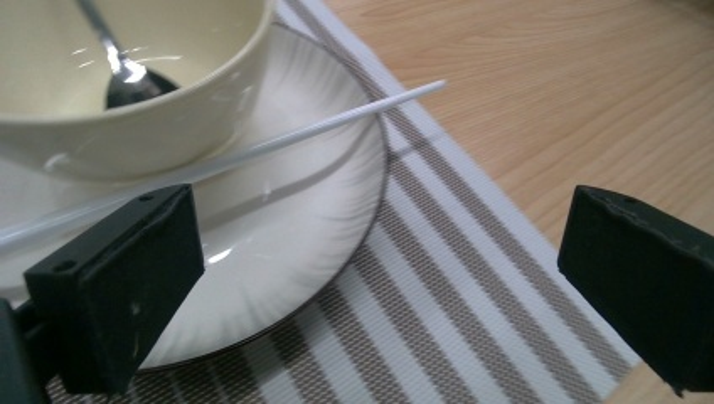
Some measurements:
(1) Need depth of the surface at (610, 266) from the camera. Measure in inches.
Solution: 2.9in
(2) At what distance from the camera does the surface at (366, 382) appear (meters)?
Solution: 0.139m
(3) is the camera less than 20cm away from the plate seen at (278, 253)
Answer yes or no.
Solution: yes
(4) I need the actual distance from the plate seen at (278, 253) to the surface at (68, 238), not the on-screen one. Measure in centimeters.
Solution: 8.5cm
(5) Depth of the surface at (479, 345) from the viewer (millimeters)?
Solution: 152mm
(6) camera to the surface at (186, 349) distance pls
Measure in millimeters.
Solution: 113mm
